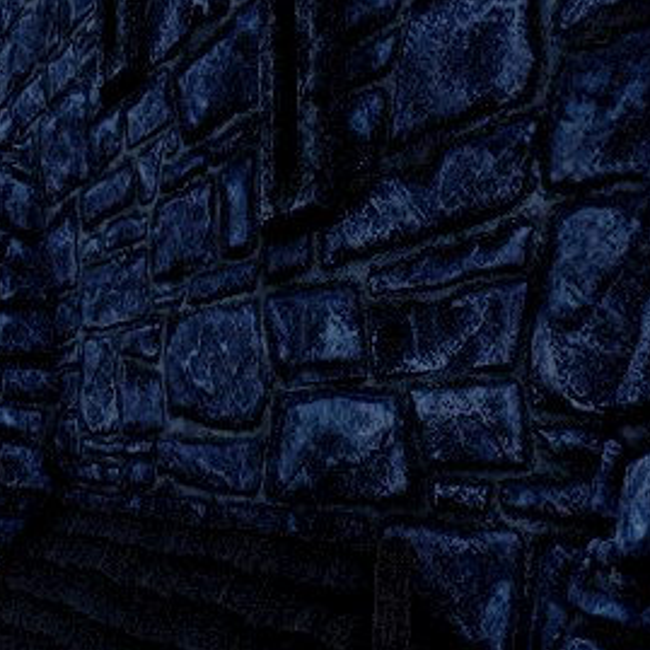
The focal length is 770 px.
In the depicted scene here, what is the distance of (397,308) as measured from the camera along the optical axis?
3756 millimetres

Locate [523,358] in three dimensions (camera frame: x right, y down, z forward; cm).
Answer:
(81, 16, 314)

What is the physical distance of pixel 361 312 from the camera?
3.96m

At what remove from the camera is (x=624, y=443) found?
8.73 ft

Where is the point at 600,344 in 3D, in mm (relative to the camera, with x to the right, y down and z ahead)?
(1029, 88, 2867)

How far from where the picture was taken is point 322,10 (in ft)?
14.1

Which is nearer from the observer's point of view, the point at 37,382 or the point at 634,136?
the point at 634,136

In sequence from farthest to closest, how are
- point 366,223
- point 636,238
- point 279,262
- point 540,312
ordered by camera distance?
point 279,262 > point 366,223 > point 540,312 > point 636,238

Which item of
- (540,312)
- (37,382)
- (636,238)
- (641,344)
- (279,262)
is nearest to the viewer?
(641,344)

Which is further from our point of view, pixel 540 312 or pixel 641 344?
pixel 540 312

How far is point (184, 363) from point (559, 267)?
299 centimetres

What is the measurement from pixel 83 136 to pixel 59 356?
1844 millimetres

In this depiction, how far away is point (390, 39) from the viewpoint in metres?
3.98

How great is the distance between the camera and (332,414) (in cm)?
407

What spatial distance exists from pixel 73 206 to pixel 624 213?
5.25m

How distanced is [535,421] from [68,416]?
16.4 ft

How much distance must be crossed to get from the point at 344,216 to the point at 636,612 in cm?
252

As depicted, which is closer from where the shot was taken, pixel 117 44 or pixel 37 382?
pixel 117 44

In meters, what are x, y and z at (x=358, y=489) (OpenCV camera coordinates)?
(0.18, 0.85, 3.85)

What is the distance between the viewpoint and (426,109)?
3.74 meters

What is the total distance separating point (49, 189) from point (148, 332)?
2.37 metres

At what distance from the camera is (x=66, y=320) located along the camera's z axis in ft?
23.2

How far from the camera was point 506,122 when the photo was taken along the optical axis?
336cm
